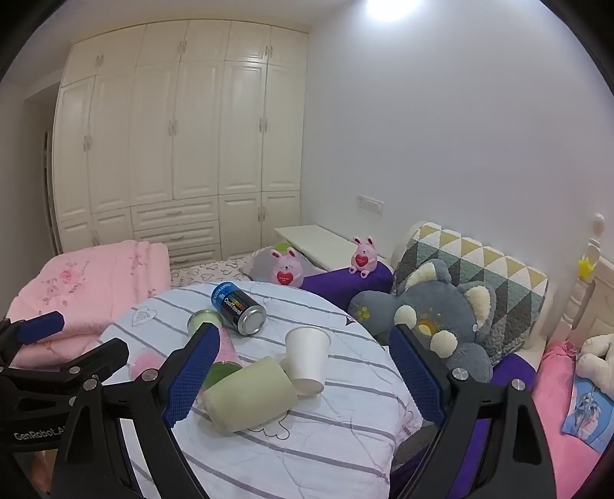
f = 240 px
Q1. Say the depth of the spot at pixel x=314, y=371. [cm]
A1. 29 centimetres

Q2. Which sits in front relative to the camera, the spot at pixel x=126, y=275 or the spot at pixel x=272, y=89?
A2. the spot at pixel x=126, y=275

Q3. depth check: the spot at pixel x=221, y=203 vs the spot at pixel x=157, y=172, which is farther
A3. the spot at pixel x=221, y=203

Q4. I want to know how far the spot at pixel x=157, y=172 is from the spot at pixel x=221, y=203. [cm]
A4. 63 centimetres

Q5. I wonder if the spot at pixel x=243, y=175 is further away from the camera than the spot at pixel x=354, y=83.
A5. yes

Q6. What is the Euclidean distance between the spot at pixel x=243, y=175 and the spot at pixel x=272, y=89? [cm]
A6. 86 centimetres

